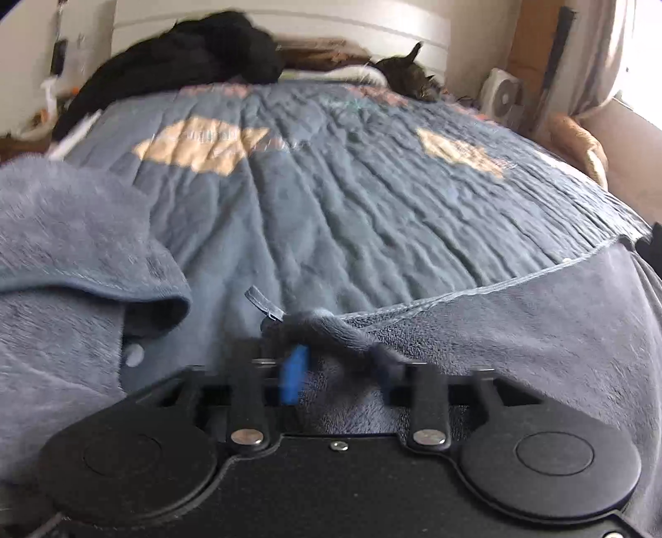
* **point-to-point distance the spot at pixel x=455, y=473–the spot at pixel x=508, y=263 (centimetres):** 31
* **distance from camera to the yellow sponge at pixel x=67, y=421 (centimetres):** not found
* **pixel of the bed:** x=352, y=198
